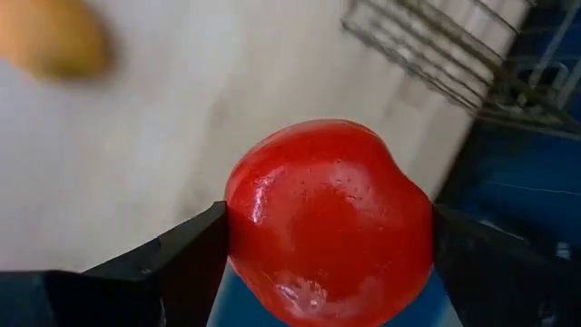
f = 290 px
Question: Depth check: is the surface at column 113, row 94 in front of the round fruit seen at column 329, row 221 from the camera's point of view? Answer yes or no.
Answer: No

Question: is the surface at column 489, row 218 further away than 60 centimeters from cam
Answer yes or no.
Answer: No

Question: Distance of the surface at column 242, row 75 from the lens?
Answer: About 24.3 centimeters.

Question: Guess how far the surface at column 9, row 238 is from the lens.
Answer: Somewhere near 23.0 centimeters.

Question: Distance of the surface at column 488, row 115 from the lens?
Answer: 28.6 centimeters.

